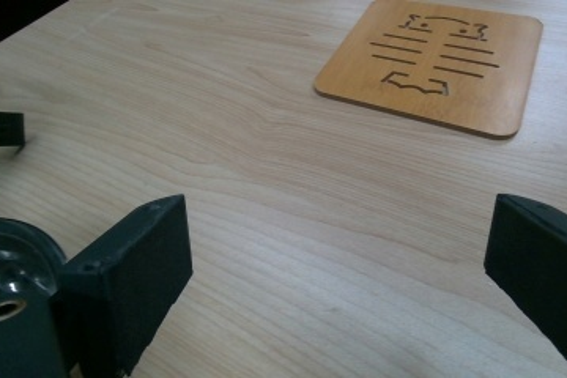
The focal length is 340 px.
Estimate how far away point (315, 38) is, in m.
0.29
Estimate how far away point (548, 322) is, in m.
0.08
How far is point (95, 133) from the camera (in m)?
0.25
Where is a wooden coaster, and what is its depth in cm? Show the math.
Position in the image: (432, 62)
Edges: (345, 39), (530, 80)
Apparent size = sqrt((530 - 345)^2 + (80 - 39)^2) = 189 px
Physical size ≈ 13.9 cm
Distance from the camera = focal length * physical size / apparent size = 340 * 13.9 / 189 = 25.0 cm
